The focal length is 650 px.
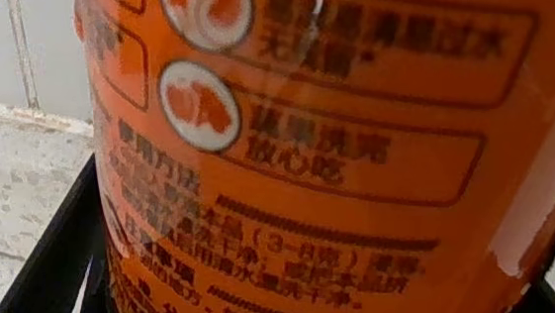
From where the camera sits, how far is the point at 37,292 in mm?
81

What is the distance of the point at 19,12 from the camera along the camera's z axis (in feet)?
0.520

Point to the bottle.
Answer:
(323, 120)

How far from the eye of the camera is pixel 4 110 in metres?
0.177

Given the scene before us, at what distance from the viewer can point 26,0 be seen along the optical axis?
0.513 feet
